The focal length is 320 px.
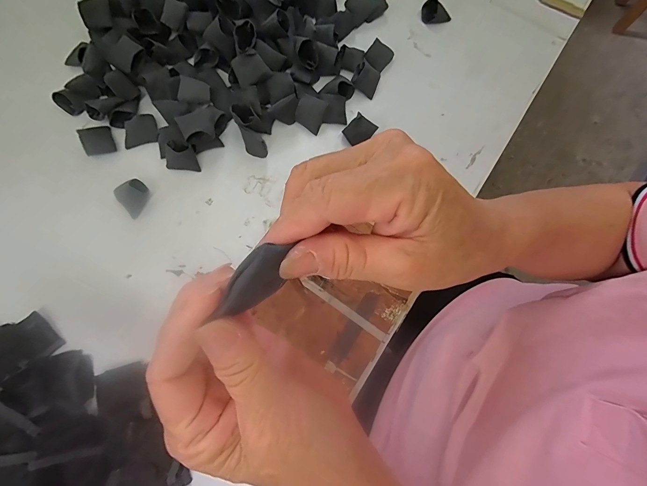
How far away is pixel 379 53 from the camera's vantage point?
1.524 ft

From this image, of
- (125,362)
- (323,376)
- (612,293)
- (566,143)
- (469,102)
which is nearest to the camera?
(323,376)

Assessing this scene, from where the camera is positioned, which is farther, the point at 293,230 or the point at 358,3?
the point at 358,3

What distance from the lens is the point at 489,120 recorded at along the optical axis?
450 mm

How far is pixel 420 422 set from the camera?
31.4 cm

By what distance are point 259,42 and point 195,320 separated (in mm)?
406

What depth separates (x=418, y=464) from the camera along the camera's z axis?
0.957 feet

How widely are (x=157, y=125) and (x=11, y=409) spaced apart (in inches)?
13.38

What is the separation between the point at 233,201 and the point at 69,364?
245 millimetres

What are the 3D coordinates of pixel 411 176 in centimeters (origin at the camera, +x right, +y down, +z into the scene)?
(3.2, -2.4, 11.6)

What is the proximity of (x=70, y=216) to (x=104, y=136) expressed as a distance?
111 millimetres

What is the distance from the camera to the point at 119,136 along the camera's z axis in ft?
1.372

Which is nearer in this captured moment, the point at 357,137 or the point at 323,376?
the point at 323,376

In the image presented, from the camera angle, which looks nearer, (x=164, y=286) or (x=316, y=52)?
(x=164, y=286)

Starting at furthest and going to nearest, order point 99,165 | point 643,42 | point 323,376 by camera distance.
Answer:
point 643,42, point 99,165, point 323,376

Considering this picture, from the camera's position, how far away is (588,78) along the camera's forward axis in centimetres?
134.4

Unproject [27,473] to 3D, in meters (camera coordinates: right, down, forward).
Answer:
(-0.252, 0.196, 0.273)

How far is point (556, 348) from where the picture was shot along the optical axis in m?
0.240

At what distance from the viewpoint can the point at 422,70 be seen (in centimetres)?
46.9

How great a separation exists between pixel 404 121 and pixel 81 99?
43.0 centimetres

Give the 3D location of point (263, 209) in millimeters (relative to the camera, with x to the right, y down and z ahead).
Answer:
(-75, -41, 402)

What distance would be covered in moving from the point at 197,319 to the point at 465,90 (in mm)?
491

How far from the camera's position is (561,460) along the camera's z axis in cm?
19.7
